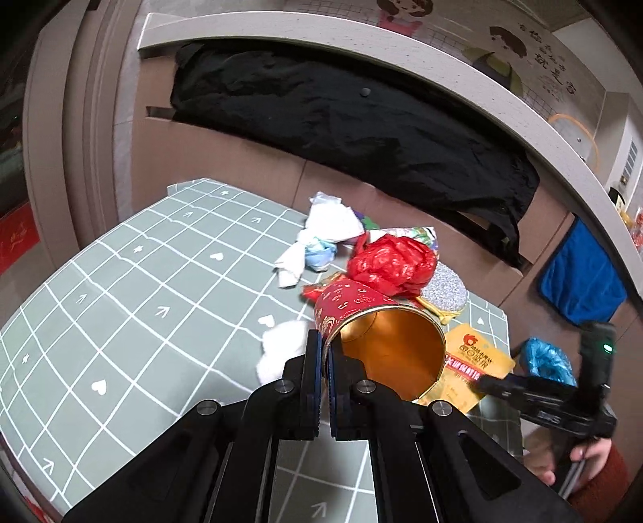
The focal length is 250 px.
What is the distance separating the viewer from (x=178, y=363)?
0.167m

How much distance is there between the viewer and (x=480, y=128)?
0.255 metres

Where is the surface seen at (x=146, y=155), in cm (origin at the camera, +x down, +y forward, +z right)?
(-28.7, 44.5, -43.4)

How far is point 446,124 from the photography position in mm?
265

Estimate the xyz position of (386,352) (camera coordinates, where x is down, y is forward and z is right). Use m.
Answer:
(0.053, 0.154, 0.043)

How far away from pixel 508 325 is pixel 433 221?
0.951 ft

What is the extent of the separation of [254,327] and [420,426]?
185 mm

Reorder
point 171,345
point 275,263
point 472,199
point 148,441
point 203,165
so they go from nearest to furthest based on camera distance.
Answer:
1. point 148,441
2. point 171,345
3. point 275,263
4. point 472,199
5. point 203,165

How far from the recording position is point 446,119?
26.3 centimetres

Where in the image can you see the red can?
[362,314]

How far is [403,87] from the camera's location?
0.259 metres

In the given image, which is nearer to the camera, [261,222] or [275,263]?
[275,263]

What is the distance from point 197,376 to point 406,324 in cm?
16.1

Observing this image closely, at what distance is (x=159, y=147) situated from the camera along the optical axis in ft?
1.392

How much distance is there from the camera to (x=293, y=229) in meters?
0.356

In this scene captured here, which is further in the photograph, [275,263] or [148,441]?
[275,263]

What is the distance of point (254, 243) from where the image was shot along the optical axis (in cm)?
31.0

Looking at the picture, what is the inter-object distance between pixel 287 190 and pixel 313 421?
0.394 meters
